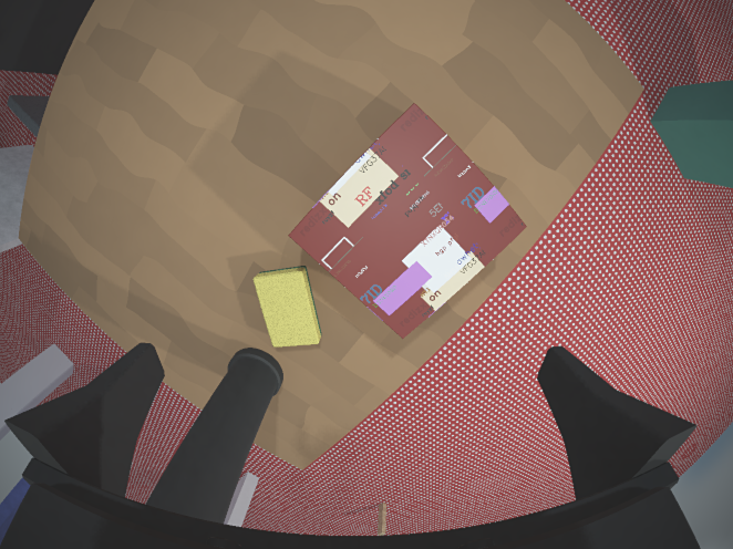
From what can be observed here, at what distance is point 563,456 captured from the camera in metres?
1.771

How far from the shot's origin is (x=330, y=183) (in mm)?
389

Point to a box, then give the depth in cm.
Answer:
(409, 223), 31.8 cm

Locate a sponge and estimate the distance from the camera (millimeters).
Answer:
[288,307], 419 millimeters

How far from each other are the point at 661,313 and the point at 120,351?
3.362 m

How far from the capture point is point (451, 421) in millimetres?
1663

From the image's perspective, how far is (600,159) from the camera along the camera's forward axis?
1.163 metres

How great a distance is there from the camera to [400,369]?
472mm

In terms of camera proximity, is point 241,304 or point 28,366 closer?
point 241,304

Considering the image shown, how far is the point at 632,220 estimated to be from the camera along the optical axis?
123.7cm

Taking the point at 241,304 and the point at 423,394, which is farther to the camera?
the point at 423,394

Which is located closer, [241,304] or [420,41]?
[420,41]

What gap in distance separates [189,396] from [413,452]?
63.59 inches

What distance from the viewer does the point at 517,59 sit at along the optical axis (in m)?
0.320

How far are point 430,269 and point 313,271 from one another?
16.5 cm

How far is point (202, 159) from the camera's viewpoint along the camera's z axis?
0.383 metres

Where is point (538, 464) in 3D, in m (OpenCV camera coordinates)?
(1.202, 1.303, 1.795)

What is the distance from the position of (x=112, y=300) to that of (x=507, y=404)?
1819mm

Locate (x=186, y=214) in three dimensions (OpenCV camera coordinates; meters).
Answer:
(-0.252, -0.086, 0.409)
